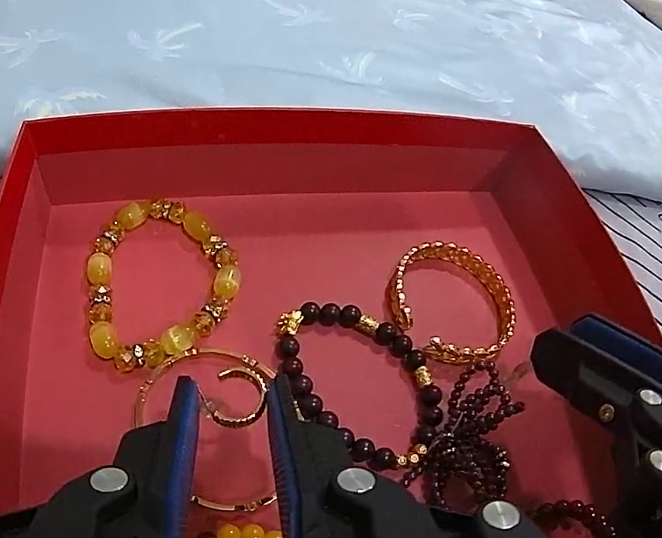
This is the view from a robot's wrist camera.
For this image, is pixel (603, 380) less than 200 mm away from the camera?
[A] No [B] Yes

B

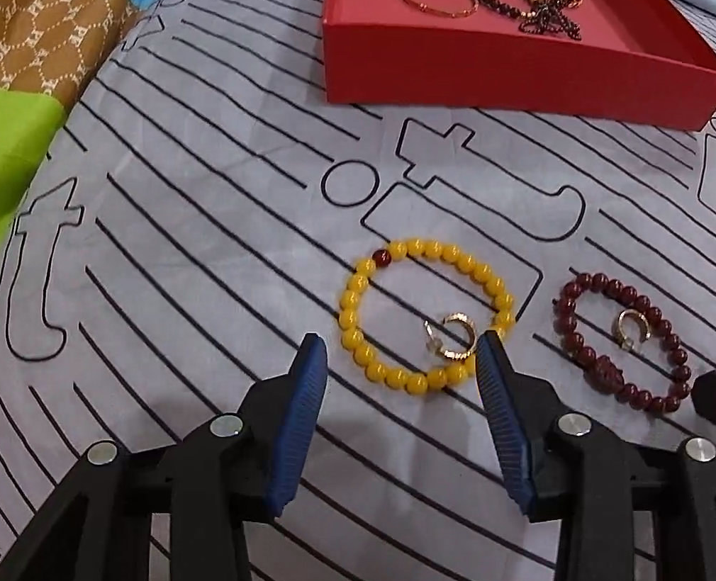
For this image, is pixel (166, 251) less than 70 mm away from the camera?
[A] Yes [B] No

B

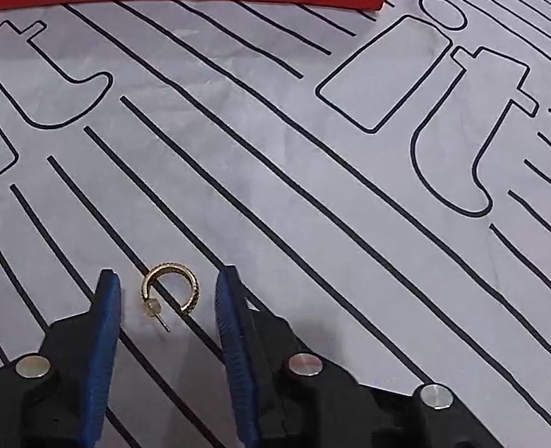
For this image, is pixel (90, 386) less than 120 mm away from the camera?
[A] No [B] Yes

B

